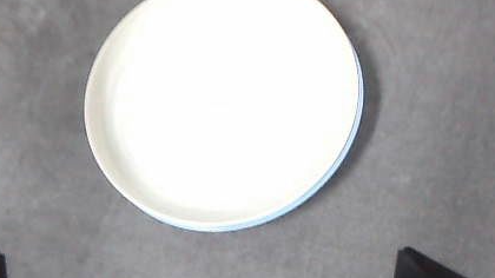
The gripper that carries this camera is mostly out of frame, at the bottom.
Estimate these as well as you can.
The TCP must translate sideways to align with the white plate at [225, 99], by 2.0 cm right.
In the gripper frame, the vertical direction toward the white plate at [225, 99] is down.
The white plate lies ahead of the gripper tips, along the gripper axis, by 29.5 cm.
